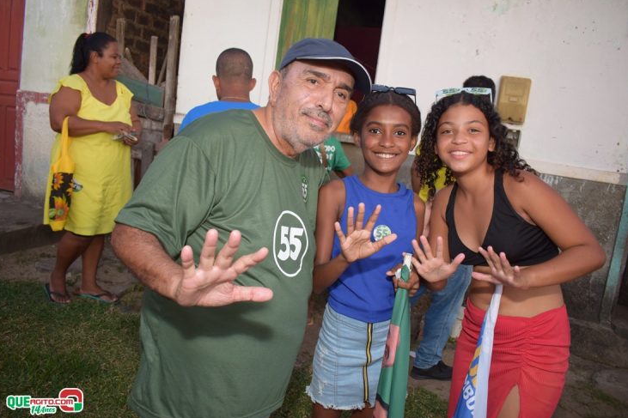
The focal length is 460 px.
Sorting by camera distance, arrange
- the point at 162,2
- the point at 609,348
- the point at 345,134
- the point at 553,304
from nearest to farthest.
the point at 553,304
the point at 609,348
the point at 345,134
the point at 162,2

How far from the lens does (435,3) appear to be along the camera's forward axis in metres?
4.87

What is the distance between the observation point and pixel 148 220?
1.30 meters

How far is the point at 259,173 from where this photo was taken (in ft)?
5.07

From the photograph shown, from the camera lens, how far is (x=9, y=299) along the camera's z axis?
385cm

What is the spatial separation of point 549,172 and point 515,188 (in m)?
3.05

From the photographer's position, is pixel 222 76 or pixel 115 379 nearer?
pixel 115 379

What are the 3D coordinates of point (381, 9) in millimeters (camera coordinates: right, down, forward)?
(1532, -4556, 10427)

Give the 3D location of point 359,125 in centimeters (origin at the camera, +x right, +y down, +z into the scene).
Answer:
(25, -45, 248)

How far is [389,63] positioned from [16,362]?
4341mm

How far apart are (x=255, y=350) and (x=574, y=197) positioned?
4.18m

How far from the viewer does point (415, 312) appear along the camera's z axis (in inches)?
182

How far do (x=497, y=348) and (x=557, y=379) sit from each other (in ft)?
0.88

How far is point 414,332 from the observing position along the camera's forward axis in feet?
14.4

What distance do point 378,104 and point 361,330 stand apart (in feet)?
3.78

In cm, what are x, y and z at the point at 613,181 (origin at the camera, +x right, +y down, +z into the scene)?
(293, -27, 447)

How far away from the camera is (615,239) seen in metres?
4.52

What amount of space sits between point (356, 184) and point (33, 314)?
9.74 feet

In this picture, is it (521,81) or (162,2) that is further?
(162,2)

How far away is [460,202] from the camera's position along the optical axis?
2.24 m

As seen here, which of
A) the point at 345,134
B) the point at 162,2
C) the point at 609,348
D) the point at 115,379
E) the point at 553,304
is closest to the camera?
the point at 553,304

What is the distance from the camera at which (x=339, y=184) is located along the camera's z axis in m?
2.22
